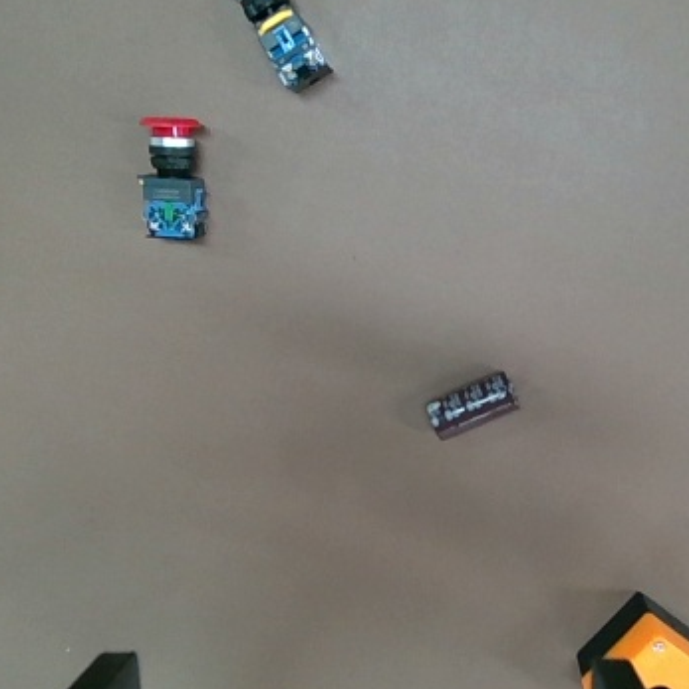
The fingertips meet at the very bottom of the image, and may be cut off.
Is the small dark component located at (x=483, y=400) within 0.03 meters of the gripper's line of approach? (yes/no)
no
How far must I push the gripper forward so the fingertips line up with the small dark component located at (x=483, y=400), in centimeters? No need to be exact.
about 38 centimeters
